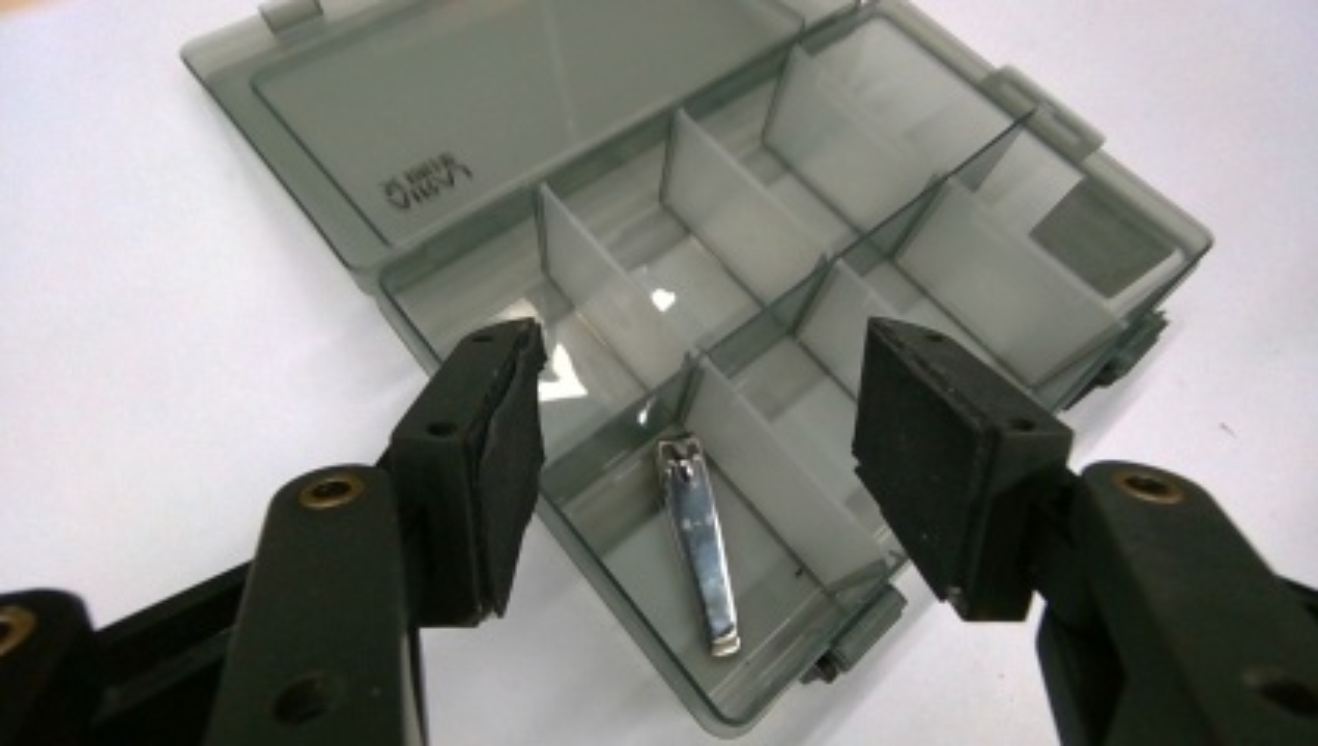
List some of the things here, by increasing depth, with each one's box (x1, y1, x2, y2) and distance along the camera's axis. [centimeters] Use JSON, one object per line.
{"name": "silver nail clipper", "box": [656, 435, 740, 656], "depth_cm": 18.3}
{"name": "gray plastic compartment box", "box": [183, 0, 1209, 737], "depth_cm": 20.8}

